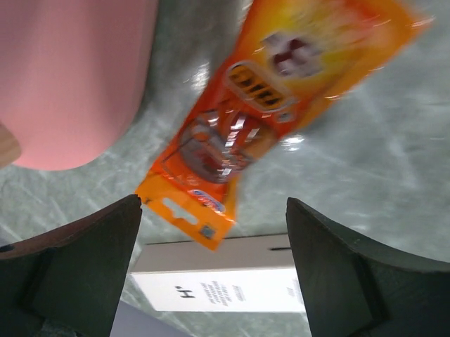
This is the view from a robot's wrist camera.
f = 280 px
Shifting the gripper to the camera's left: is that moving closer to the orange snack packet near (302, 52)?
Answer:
no
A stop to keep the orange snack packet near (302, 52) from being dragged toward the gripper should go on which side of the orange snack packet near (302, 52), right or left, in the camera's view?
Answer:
left
